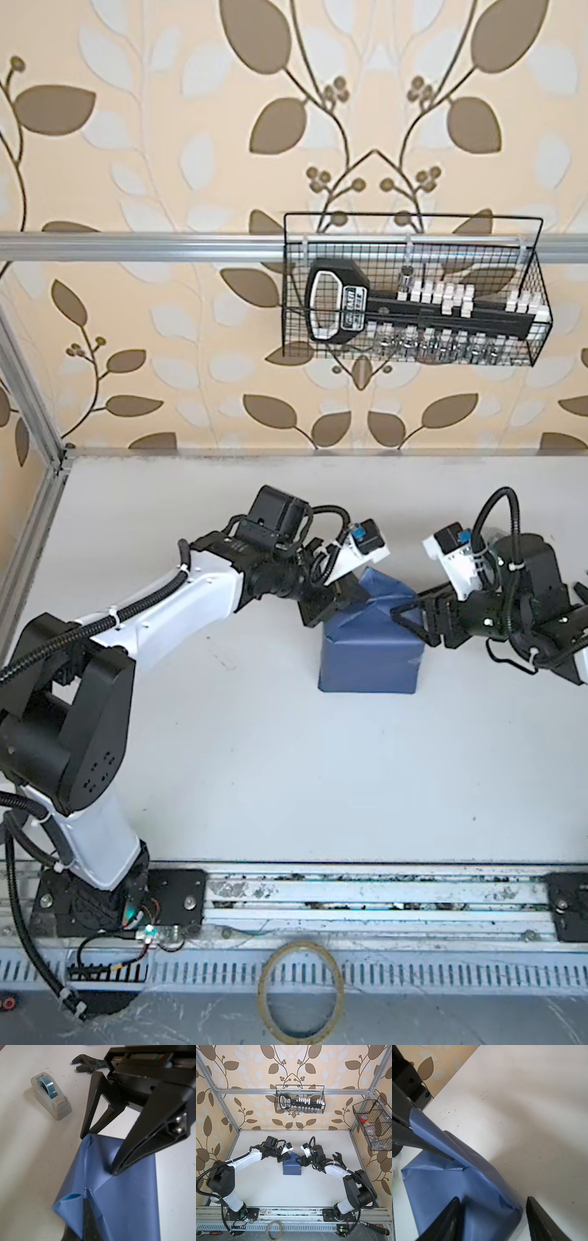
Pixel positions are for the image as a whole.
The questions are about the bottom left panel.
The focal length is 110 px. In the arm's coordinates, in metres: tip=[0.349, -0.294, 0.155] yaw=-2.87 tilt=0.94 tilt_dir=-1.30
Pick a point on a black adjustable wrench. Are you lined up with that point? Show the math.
Black adjustable wrench: pixel (88, 1062)
Going straight down, the gripper lands at: (82, 1204)
Error right in the image ≈ 0.021 m
Error up in the image ≈ 0.396 m
Image right, in the arm's axes = (cos(yaw), sin(yaw)) = (cos(-2.87), sin(-2.87)) = (-0.963, -0.268)
Image up, in the arm's axes = (-sin(yaw), cos(yaw)) = (0.268, -0.963)
Move = error right · image right + error up · image up = 0.021 · (-0.963, -0.268) + 0.396 · (0.268, -0.963) = (0.086, -0.387) m
Target = tip + move = (0.349, -0.294) + (0.086, -0.387) = (0.435, -0.681) m
Distance to move = √(0.086² + (-0.387)²) = 0.396 m
Lined up (within 0.02 m)? 0.396 ≥ 0.02, so no
